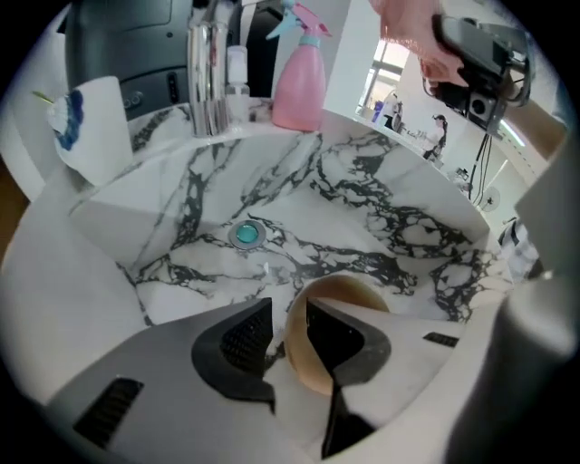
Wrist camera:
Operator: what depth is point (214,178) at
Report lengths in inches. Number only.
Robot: 6.1
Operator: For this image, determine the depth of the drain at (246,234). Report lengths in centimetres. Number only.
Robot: 21.7
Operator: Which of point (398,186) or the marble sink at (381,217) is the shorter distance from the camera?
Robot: point (398,186)
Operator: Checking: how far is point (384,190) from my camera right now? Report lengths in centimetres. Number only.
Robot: 20.1
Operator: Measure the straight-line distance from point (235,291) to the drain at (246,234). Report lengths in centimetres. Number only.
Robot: 9.2
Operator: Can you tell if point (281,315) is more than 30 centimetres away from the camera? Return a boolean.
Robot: False
